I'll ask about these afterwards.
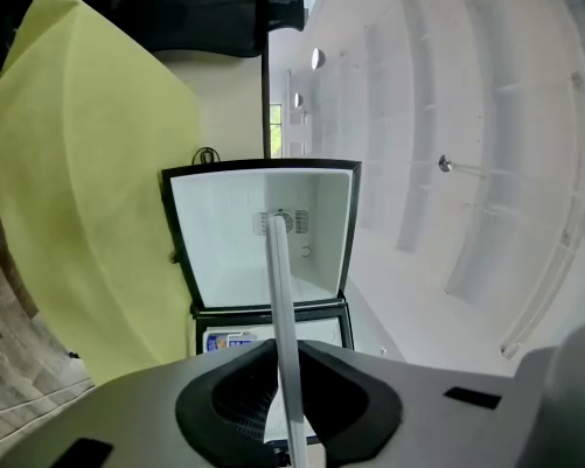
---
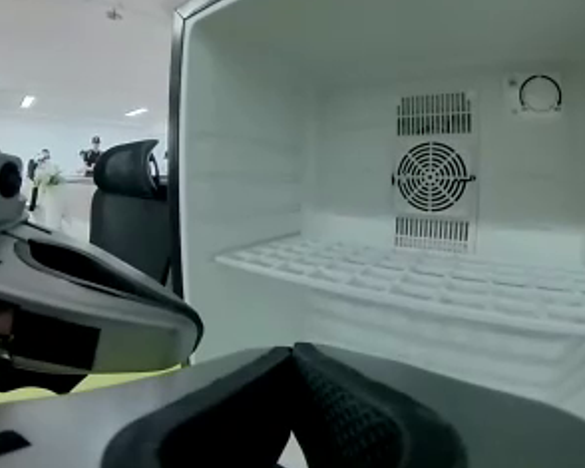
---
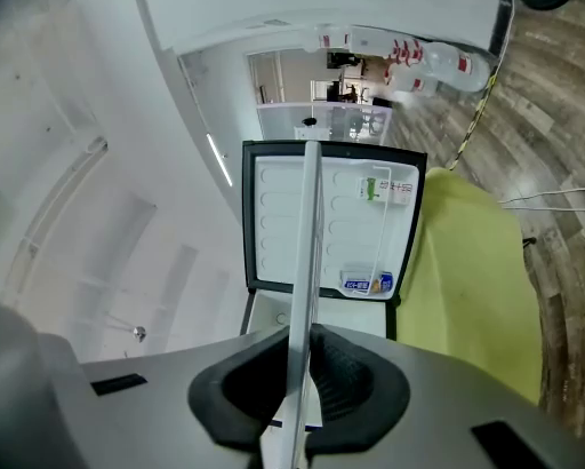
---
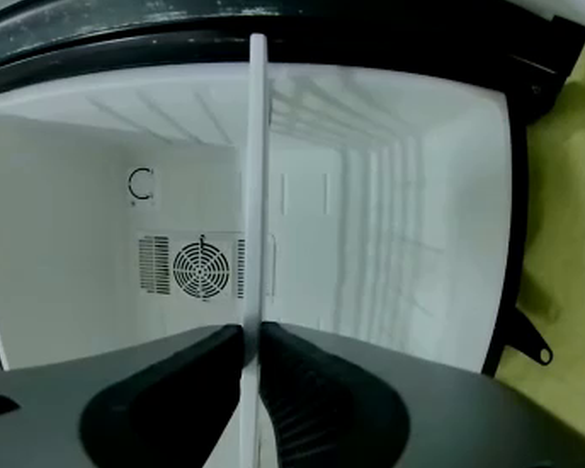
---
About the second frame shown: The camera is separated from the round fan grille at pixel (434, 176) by 32.0 cm.
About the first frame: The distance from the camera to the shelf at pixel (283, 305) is 8.8 cm.
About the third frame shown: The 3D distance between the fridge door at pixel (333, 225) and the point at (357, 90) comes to 380.0 cm.
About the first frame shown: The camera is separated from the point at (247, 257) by 65.2 cm.
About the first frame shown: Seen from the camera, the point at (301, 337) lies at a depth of 43.4 cm.
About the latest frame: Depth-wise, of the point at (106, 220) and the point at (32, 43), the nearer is the point at (32, 43).
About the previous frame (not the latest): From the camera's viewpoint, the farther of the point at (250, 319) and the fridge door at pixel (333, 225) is the point at (250, 319).
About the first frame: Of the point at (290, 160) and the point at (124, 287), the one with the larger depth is the point at (290, 160).
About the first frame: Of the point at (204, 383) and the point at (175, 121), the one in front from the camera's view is the point at (204, 383).
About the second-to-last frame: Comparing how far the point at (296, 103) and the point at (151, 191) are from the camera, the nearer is the point at (151, 191).
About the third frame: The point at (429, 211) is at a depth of 39.1 cm.
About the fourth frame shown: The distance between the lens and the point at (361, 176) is 34.1 cm.
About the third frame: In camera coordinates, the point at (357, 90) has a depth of 270.0 cm.
